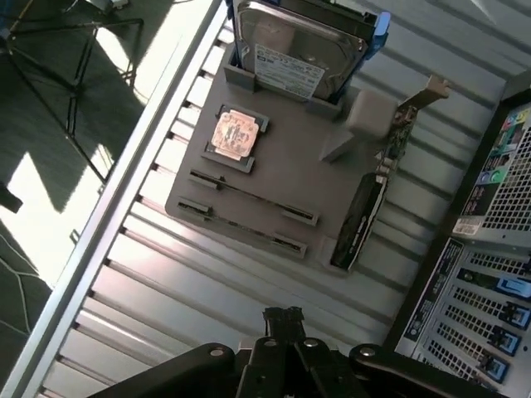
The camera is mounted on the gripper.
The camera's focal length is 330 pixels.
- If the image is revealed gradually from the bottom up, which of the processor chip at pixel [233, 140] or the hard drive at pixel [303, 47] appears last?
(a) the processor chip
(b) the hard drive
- b
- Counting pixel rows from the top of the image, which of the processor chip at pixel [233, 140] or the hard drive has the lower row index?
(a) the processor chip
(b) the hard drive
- b
